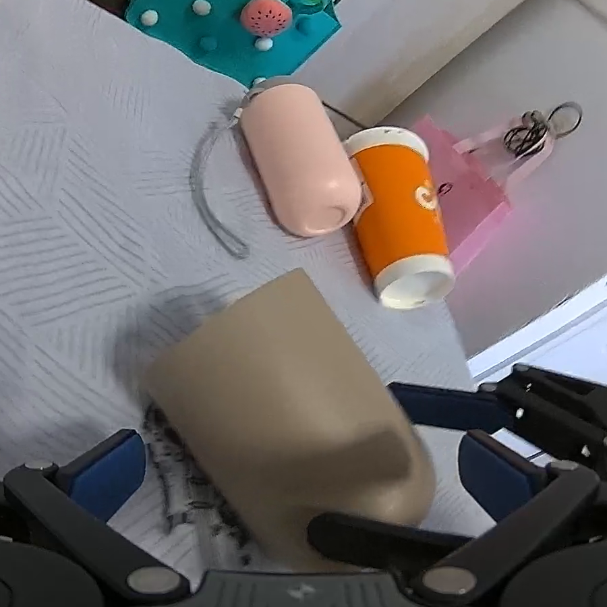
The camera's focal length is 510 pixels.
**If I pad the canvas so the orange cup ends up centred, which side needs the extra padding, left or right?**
right

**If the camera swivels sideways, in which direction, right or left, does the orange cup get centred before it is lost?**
right

